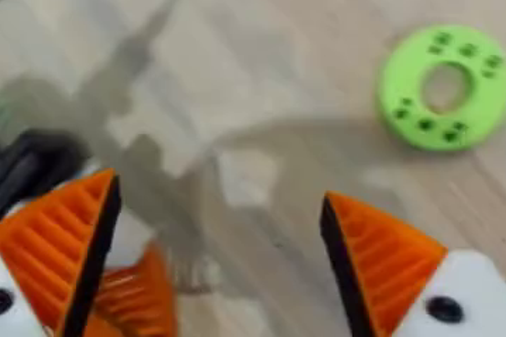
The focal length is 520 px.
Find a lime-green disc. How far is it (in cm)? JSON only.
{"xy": [448, 44], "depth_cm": 35.9}
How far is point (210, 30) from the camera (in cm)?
39.8
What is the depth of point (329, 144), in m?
0.39
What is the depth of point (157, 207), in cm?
41.8
